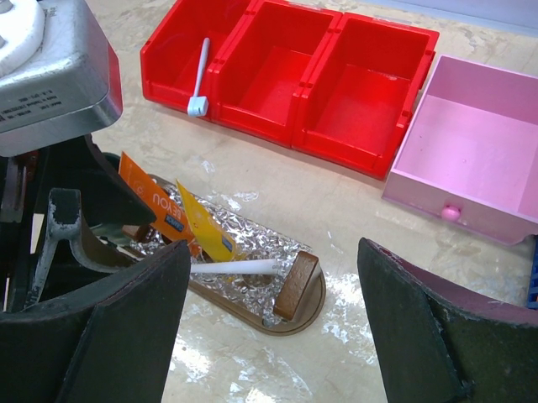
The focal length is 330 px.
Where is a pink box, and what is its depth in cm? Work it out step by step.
Location: (466, 164)
Edges: (455, 224), (513, 72)
Size in pixels = √((513 − 455)² + (224 − 72)²) = 163 px
True size ≈ 18.3 cm
Distance from the camera = focal length × true size / size in pixels = 330 × 18.3 / 163 = 37.0 cm
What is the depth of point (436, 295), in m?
0.083
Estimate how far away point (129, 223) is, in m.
0.245
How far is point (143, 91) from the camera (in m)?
0.478
